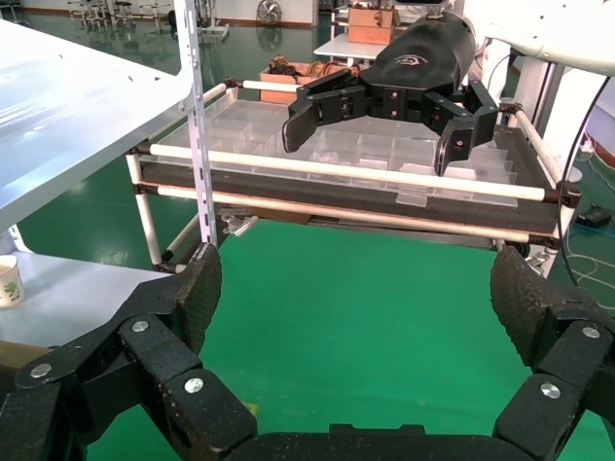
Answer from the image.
depth to pixel (237, 386): 542 millimeters
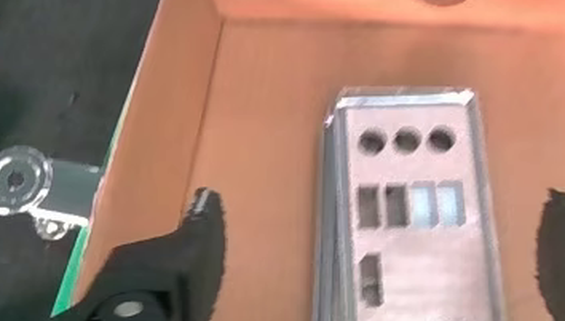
depth to pixel (551, 21): 249 millimeters
